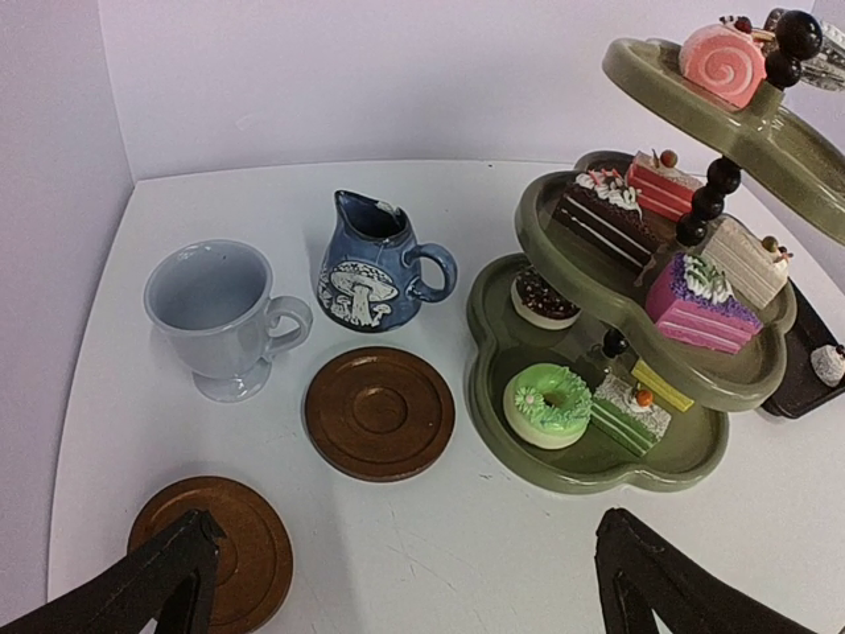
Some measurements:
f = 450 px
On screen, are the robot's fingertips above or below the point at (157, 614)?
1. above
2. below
1
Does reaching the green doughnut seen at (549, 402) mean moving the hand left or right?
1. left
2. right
2
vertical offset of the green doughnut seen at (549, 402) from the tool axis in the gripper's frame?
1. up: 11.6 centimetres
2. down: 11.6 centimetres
2
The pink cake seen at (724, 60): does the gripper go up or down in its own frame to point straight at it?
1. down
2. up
2
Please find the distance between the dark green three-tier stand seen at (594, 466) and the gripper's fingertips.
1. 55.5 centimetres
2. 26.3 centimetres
2
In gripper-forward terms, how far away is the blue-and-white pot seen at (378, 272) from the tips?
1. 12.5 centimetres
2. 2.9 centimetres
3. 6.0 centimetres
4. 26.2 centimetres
4
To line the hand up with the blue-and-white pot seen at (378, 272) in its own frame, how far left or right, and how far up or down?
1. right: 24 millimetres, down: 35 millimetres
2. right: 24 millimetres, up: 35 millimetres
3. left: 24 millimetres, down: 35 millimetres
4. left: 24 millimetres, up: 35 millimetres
3
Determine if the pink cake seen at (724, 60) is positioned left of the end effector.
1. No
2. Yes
1
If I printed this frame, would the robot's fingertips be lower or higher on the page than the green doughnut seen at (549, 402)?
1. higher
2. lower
2
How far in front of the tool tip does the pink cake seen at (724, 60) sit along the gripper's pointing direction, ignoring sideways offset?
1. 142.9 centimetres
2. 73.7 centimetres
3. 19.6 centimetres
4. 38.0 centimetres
3
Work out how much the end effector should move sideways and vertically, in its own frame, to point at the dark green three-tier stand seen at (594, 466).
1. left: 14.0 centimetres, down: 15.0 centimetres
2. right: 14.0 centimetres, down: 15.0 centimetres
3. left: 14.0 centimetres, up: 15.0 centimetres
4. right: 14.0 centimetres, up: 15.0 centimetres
2
